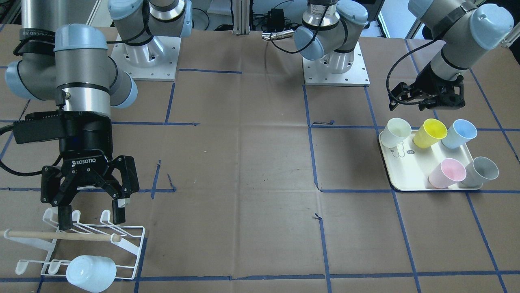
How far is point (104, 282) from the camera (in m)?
0.618
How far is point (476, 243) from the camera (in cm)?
81.0
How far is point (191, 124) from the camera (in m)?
0.959
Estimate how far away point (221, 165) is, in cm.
89.2
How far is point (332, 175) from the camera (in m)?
0.896
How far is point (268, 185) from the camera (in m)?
0.870
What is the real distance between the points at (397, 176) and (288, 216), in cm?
37.9
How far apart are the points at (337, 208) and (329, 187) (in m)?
0.067
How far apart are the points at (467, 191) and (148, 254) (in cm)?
96.4
